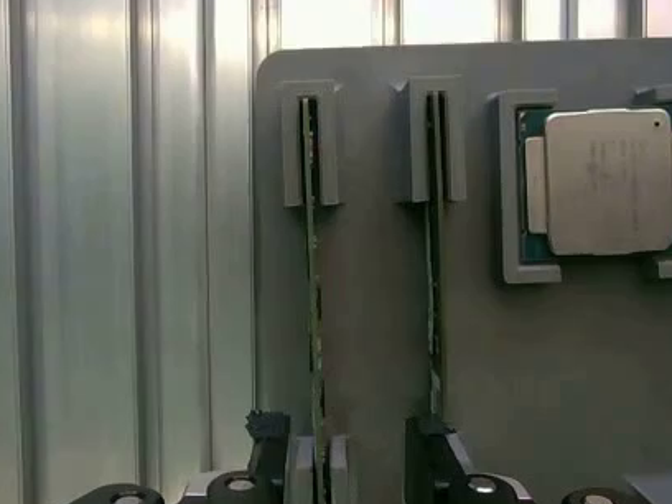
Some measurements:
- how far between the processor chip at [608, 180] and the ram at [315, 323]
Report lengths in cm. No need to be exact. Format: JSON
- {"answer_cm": 10}
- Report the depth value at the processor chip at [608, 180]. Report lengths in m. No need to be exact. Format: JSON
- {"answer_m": 0.19}
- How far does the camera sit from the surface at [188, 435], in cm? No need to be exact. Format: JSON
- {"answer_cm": 22}
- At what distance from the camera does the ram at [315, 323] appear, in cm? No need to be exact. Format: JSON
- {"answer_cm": 19}
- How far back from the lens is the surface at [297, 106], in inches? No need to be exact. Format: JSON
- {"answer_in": 7}
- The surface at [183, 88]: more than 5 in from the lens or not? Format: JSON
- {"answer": true}
